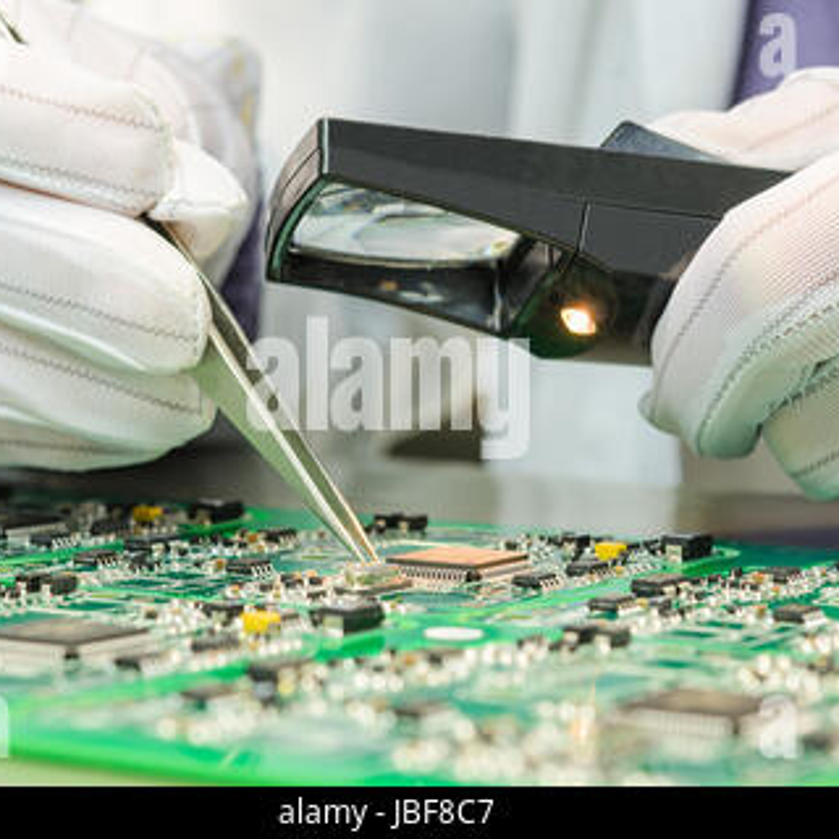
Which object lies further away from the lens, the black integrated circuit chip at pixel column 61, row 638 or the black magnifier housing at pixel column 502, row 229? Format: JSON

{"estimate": "black magnifier housing"}

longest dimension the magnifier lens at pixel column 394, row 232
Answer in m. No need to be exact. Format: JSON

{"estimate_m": 0.04}

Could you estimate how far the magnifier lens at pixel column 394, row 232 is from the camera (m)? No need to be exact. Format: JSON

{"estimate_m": 0.42}

